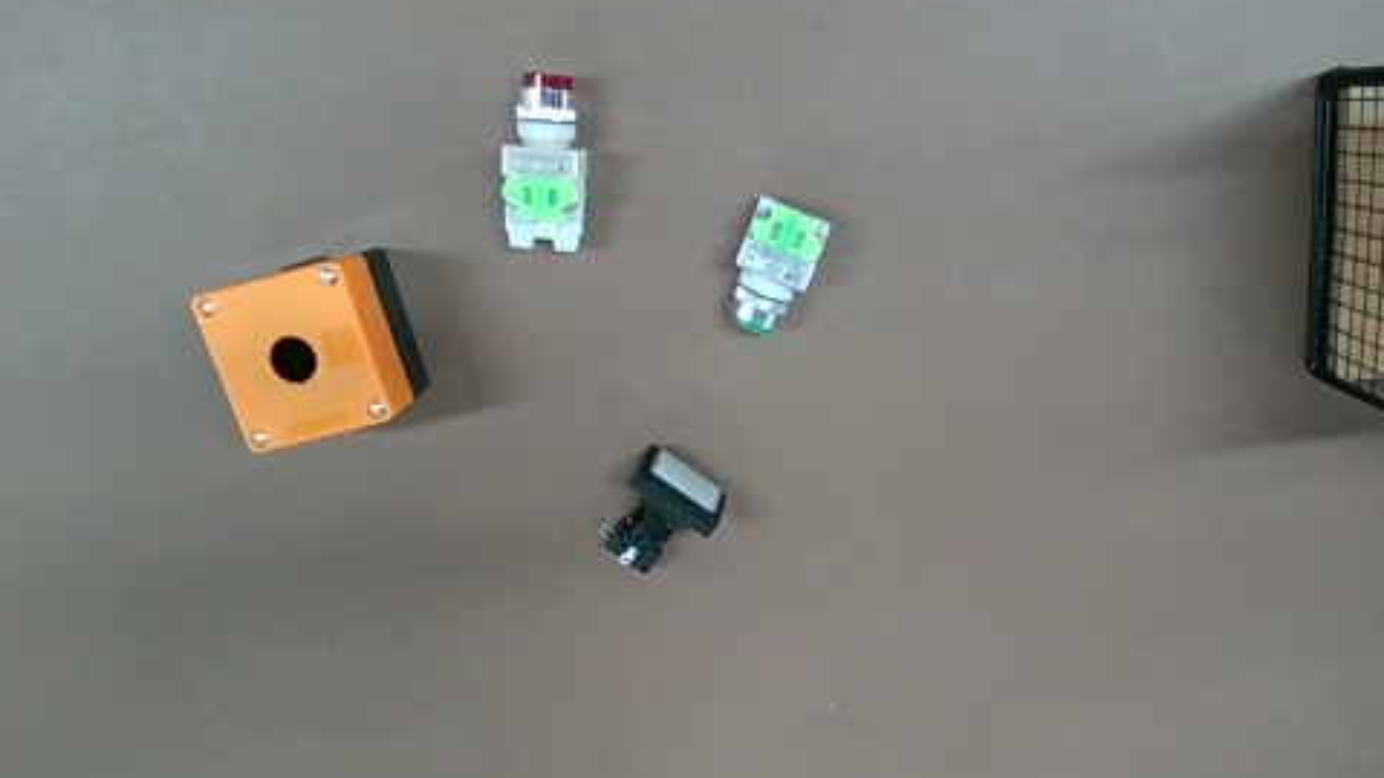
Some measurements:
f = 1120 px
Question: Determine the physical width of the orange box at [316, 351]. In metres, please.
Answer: roughly 0.088 m

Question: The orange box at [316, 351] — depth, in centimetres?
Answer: 51.7 cm.

